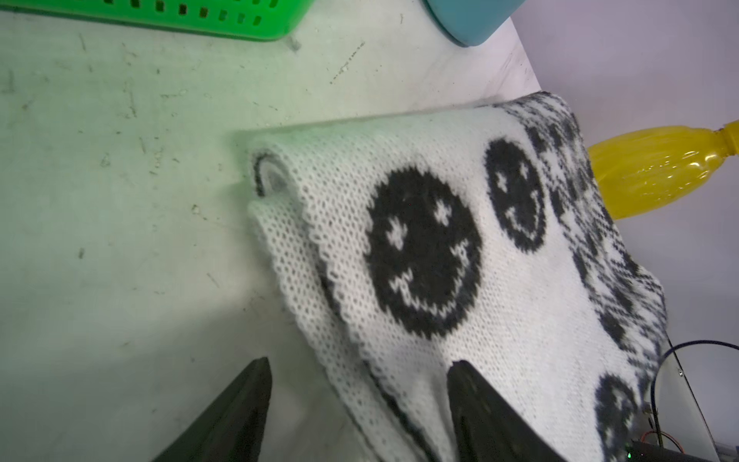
1. Does the surface at (527,430) appear closer to the camera than the surface at (326,65) in this picture? Return JSON.
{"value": true}
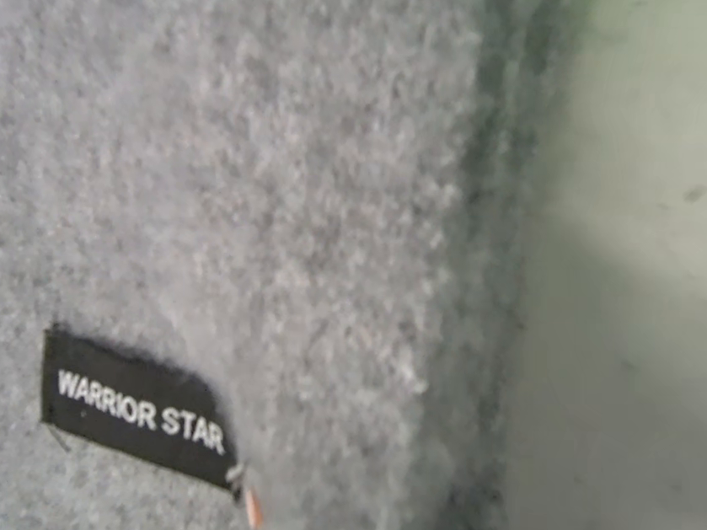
2. Does the surface at (644,254) appear closer to the camera than the surface at (312,26) in this picture? Return JSON.
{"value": false}
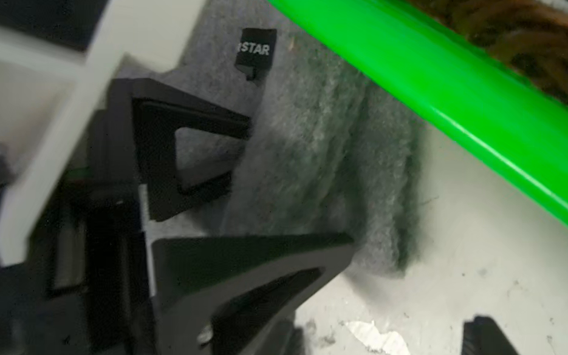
3. Does the surface at (566,309) appear closer to the camera than the surface at (301,159) in this picture? Return JSON.
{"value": true}
